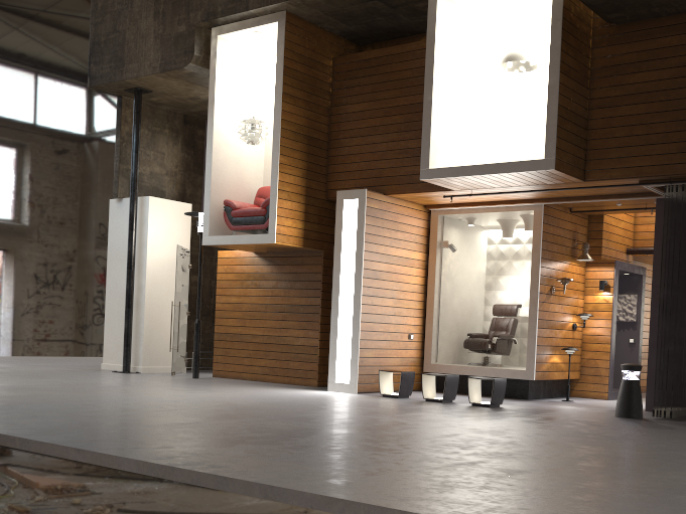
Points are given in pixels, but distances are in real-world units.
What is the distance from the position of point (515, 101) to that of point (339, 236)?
3310 mm

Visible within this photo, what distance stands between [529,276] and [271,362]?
471 centimetres

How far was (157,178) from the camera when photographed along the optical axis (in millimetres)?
17502

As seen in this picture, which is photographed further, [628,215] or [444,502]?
[628,215]

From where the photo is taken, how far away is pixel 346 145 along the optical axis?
1449 centimetres

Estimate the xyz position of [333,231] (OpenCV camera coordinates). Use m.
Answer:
(-0.15, -0.40, 14.79)

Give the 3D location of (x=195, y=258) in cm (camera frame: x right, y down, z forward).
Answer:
(-297, 3, 1821)

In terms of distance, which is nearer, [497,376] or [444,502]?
[444,502]

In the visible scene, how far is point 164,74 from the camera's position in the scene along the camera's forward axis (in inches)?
605

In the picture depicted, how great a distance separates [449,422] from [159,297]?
8422 millimetres

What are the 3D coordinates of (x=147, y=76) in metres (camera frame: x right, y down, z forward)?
(-3.29, -3.02, 15.56)

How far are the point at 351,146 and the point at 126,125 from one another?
488cm

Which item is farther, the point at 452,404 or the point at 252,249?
the point at 252,249

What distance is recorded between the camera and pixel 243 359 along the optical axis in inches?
610

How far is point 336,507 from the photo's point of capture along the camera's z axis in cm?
488

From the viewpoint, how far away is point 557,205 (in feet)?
46.0

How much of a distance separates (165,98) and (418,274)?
597cm

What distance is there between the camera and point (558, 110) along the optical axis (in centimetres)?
1127

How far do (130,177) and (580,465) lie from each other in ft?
40.2

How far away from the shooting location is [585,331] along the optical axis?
14.8 metres

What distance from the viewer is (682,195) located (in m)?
11.3

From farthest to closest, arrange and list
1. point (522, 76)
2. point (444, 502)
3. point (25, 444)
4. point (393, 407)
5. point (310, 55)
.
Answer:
1. point (310, 55)
2. point (522, 76)
3. point (393, 407)
4. point (25, 444)
5. point (444, 502)

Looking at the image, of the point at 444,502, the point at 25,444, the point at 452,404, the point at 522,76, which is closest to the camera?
the point at 444,502
